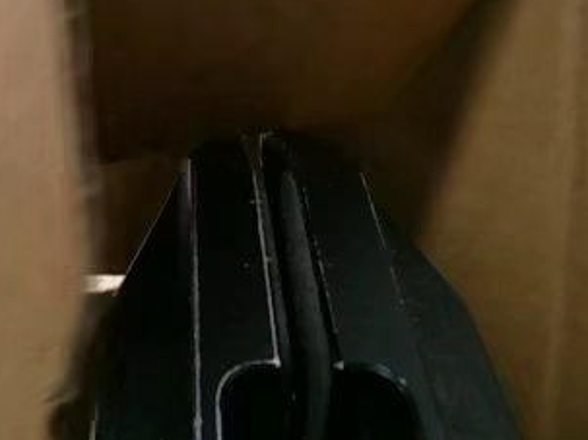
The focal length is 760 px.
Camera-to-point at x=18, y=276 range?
around 62 millimetres

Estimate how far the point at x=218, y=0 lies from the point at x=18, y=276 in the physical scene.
around 32 millimetres

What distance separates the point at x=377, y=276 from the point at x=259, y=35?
around 28 millimetres

